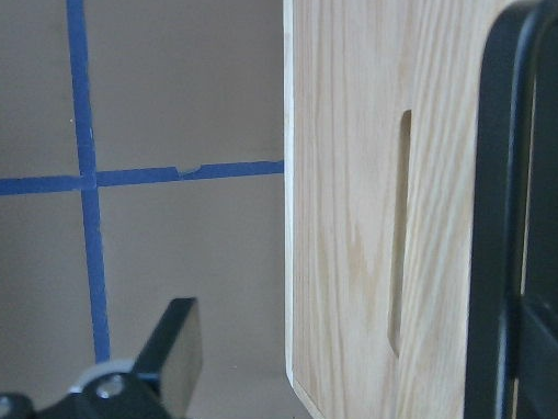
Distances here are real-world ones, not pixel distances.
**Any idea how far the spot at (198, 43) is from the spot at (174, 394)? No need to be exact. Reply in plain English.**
About 0.26 meters, straight-line.

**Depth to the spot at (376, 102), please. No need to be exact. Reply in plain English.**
About 0.24 meters.

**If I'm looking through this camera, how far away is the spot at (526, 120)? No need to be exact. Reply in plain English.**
That's 0.13 meters.

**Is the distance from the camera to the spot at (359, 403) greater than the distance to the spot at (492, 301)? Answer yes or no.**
Yes.

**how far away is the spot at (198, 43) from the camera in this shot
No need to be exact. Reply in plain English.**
I'd say 0.33 meters.

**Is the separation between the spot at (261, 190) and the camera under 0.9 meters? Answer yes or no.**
Yes.

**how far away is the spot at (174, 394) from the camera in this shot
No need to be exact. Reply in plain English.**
Looks like 0.12 meters.

